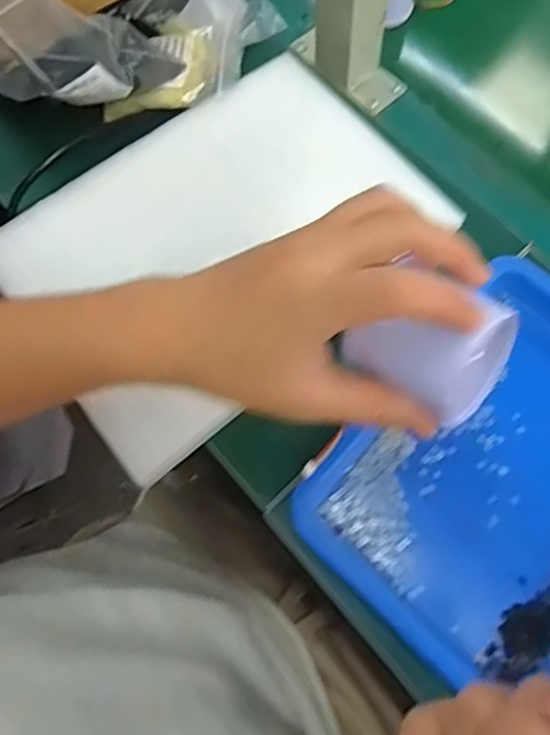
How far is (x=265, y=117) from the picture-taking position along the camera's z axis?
0.44 metres

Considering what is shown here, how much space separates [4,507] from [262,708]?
0.86 meters

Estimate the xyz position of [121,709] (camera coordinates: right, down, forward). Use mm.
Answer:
(-63, 143, 313)

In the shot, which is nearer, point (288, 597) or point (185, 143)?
point (185, 143)

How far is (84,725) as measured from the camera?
11.33 inches

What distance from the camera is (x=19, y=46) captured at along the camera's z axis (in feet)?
1.27

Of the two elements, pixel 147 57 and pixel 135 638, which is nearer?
pixel 135 638

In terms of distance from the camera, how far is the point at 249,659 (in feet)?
1.42

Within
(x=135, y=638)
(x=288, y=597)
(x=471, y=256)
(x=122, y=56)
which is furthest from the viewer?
(x=288, y=597)

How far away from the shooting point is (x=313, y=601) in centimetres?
53.4

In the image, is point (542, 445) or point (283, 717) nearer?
point (542, 445)

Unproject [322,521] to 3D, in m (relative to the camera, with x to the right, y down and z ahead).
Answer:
(0.029, 0.084, 0.380)

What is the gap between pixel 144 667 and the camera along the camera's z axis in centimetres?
35.5

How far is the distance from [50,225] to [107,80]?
105 millimetres

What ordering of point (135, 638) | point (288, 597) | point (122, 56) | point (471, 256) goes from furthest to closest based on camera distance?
point (288, 597), point (122, 56), point (135, 638), point (471, 256)

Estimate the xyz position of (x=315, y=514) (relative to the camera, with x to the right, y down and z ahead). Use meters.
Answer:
(0.025, 0.081, 0.381)

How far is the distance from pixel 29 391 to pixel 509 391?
0.893 ft

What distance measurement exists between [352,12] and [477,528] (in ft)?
1.12

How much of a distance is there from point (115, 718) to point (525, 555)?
21.9 cm

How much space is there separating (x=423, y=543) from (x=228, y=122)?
0.31 meters

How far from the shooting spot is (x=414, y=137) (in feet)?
1.49

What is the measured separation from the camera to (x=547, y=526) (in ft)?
1.21

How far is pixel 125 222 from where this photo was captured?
448 millimetres
